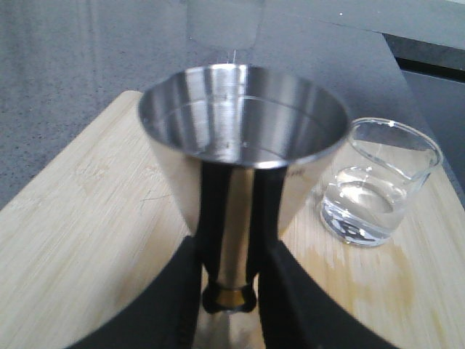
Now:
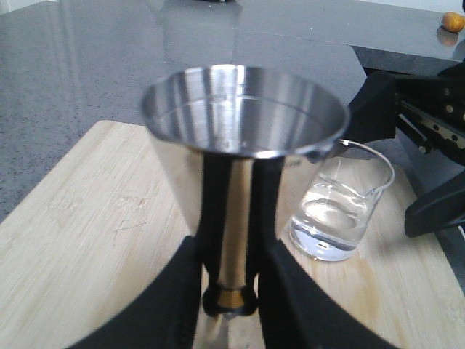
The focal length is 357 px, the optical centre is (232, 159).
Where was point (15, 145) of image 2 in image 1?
[40, 110]
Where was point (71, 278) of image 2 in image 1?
[98, 243]
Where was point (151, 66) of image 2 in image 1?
[176, 41]
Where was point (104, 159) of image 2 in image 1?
[130, 129]
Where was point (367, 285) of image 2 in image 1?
[402, 273]
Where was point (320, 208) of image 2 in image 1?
[355, 190]
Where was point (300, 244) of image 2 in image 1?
[331, 227]
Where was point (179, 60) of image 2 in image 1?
[205, 37]
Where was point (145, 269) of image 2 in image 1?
[172, 240]
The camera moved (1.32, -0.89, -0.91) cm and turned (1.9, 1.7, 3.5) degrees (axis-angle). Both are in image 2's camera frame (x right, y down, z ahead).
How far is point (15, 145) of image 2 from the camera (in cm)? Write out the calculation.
Same point in image 1: (40, 110)
Lens distortion: small
With the camera's turn undone = (40, 110) rotated by (-1.9, -1.7, -3.5) degrees = (24, 134)
Disparity in y = 134 - 145 = -11 px
Pixels from centre = 134 - 159 = -25 px
Depth = (focal length * move down - pixels from centre * move ahead) / disparity = (357 * (-0.89) - (-25) * (-0.91)) / (-11) = (-317.73 - 22.75) / (-11) = -340.48 / (-11) = 31.0 cm
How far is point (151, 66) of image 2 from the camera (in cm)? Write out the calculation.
Same point in image 1: (176, 41)
Lens distortion: small
With the camera's turn undone = (176, 41) rotated by (-1.9, -1.7, -3.5) degrees = (159, 57)
Disparity in y = 57 - 66 = -9 px, too small to triangulate
Estimated depth ≈ 50.5 cm
